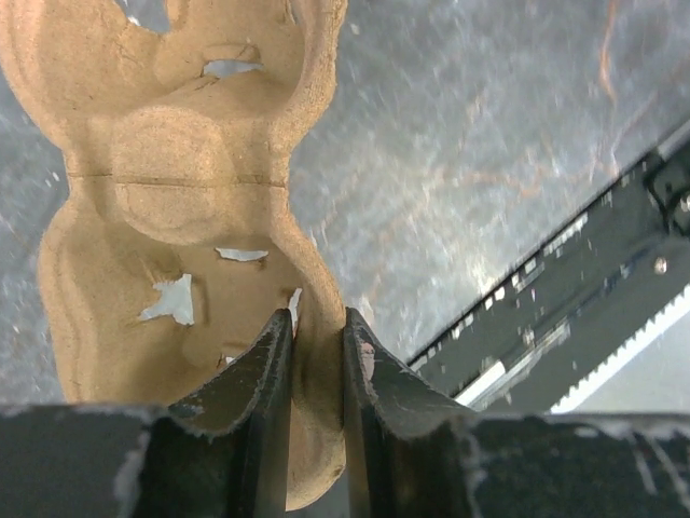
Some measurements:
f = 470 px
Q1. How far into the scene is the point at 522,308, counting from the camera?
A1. It's roughly 15.6 inches from the lens.

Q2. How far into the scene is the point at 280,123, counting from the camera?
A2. It's roughly 4.6 inches from the lens.

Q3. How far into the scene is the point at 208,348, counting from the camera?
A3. It's roughly 7.0 inches from the lens.

